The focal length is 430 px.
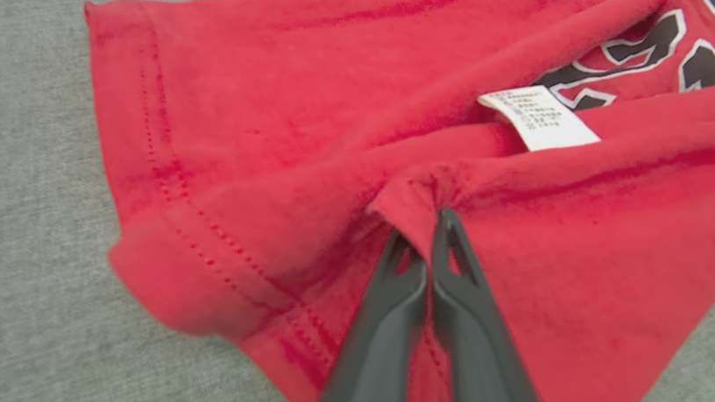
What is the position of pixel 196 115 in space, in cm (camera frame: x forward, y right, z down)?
(13.9, -4.9, -2.7)

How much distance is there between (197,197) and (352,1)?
103 mm

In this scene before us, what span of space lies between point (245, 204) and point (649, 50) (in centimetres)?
16.4

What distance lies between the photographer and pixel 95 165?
0.133m

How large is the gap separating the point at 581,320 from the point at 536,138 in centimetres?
5.4

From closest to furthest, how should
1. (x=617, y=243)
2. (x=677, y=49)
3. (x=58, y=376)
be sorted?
(x=58, y=376) < (x=617, y=243) < (x=677, y=49)

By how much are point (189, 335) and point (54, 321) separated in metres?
0.032

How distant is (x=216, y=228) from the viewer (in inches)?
4.36

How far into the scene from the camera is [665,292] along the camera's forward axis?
0.123m

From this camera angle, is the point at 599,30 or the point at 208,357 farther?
the point at 599,30

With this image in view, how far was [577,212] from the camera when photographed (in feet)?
0.426

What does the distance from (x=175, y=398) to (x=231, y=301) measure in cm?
2.4

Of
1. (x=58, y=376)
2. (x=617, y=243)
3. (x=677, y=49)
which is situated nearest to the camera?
(x=58, y=376)

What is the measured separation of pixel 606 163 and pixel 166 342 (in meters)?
0.131

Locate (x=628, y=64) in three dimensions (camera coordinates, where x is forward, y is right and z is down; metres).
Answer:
(0.160, 0.109, -0.055)

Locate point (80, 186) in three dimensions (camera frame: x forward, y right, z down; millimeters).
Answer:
(129, -77, -4)

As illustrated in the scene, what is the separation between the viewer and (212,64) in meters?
0.150

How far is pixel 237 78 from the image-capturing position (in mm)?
149

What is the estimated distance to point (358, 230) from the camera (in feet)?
0.370

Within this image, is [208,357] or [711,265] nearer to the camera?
[208,357]

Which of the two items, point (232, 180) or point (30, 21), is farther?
point (30, 21)

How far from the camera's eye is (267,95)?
0.147m

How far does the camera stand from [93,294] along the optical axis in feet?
0.374
